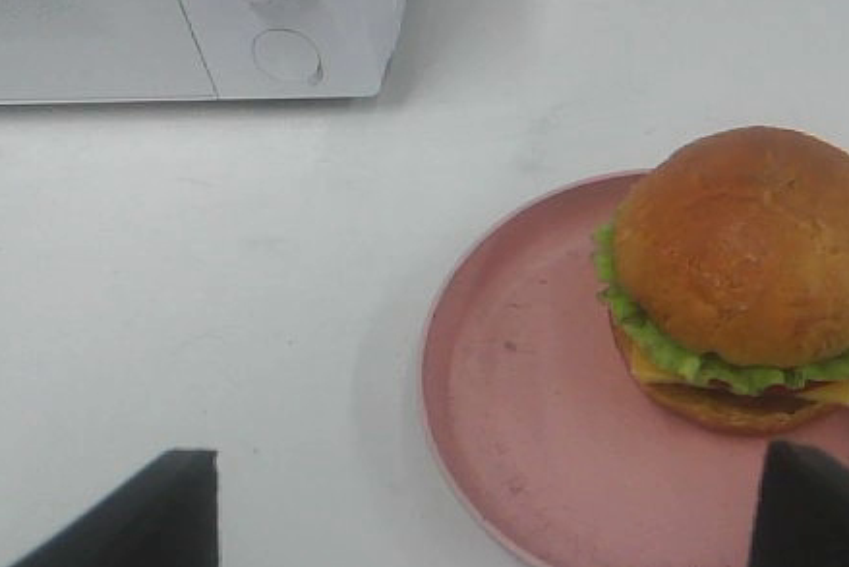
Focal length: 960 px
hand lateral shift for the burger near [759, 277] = Right by 3.8 in.
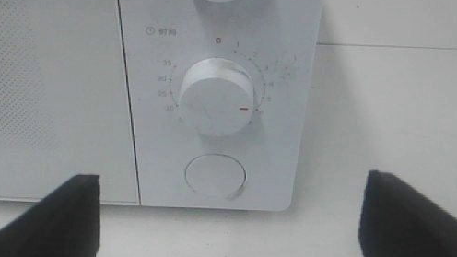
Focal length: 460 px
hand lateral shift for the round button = Left by 0.3 in.
